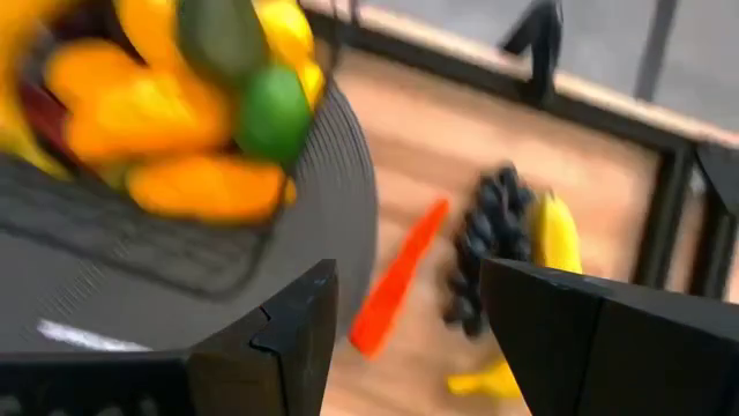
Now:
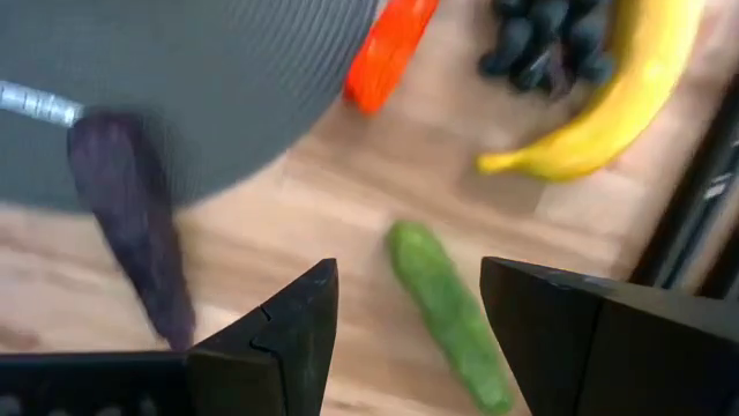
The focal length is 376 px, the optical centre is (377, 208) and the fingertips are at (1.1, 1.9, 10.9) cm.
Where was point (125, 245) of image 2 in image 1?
out of view
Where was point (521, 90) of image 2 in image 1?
[472, 333]
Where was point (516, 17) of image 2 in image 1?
[463, 293]
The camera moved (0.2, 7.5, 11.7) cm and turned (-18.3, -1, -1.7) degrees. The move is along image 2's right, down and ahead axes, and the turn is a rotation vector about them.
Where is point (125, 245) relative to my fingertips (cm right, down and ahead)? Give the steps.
Match in image 1: out of view, so can't triangulate
Depth by eye ≈ 21.3 cm
Right of the camera ≈ -14.5 cm
Down from the camera ≈ 2.1 cm
Offset = (right, down, depth) − fingertips = (-14.5, 2.1, 21.3) − (1.1, 1.9, 10.9) = (-15.6, 0.2, 10.4) cm
Between the fingers? no
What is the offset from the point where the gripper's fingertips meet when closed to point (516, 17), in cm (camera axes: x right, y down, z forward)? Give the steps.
Match in image 1: (463, 293)
Lens distortion: small
With the camera's turn undone = (463, 293) rotated by (18.3, 1, 1.7) degrees = (467, 174)
Parallax in y = 174 − 17 = 157 px
Pixels from centre = 174 − 208 = -34 px
Depth = (focal length × move down − pixels from centre × move ahead) / parallax = (376 × 7.5 − (-34) × 11.7) / 157 = (2820 − (-397.8)) / 157 = 3217.8 / 157 = 20.5 cm
Right of the camera = (x − centre x) × depth / focal length = (516 − 377) × 20.5 / 376 = 7.6 cm
Down from the camera = (y − centre y) × depth / focal length = (17 − 208) × 20.5 / 376 = -10.4 cm
Offset = (right, down, depth) − fingertips = (7.6, -10.4, 20.5) − (1.1, 1.9, 10.9) = (6.5, -12.3, 9.6) cm
Between the fingers? no
